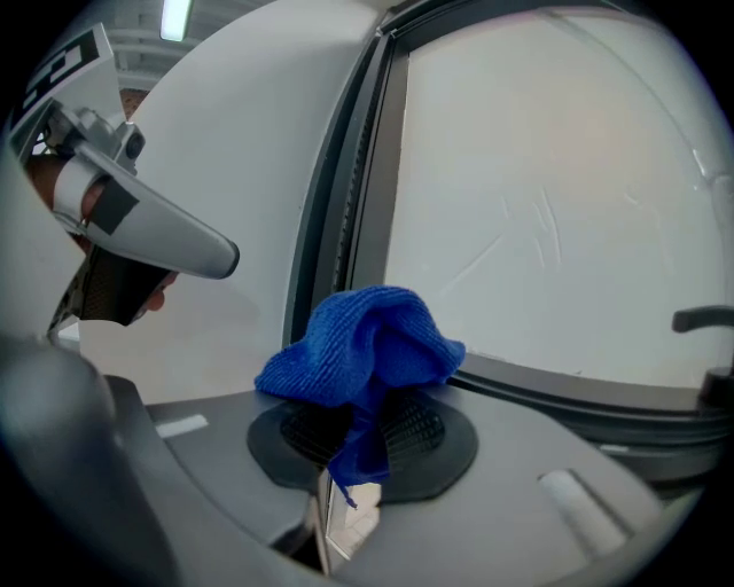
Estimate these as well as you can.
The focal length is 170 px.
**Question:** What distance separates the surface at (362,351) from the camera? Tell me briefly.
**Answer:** Around 6.8 centimetres.

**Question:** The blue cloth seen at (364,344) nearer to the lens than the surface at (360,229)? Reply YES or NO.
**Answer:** YES

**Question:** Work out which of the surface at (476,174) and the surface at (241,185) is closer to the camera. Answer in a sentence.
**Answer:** The surface at (476,174) sits closer.

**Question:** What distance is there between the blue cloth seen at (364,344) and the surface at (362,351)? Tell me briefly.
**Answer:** 0.3 centimetres or so.

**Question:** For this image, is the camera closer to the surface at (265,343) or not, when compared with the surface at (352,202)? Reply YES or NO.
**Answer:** NO

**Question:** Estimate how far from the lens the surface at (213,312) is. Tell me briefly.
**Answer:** 17.1 centimetres or so.

